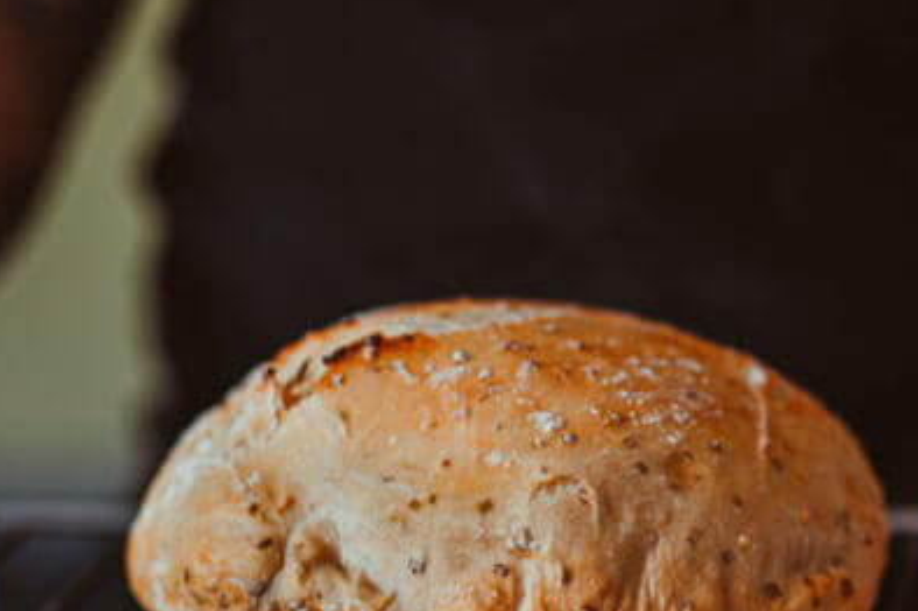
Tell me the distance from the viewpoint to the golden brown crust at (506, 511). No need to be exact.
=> around 71 cm
